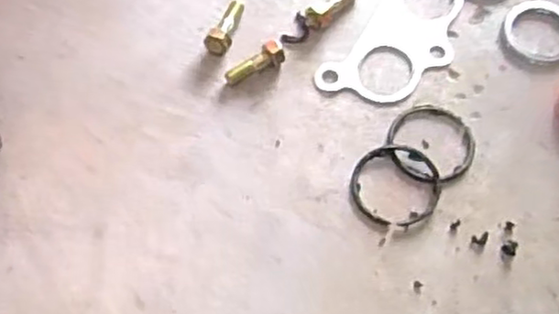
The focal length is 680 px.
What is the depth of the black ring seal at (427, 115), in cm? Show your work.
Opposite edges: (386, 141), (475, 141)
Physical size: about 6.3 cm
Size in the image = 475 - 386 = 89 px
Distance = focal length * physical size / size in the image = 680 * 6.3 / 89 = 48.1 cm
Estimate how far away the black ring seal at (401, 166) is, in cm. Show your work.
Opposite edges: (348, 187), (442, 187)
Physical size: about 6.5 cm
Size in the image = 442 - 348 = 94 px
Distance = focal length * physical size / size in the image = 680 * 6.5 / 94 = 47.0 cm
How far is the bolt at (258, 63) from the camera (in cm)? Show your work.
Opposite edges: (227, 86), (282, 45)
Physical size: about 5.1 cm
Size in the image = sqrt((282 - 227)^2 + (86 - 45)^2) = 69 px
Distance = focal length * physical size / size in the image = 680 * 5.1 / 69 = 50.3 cm
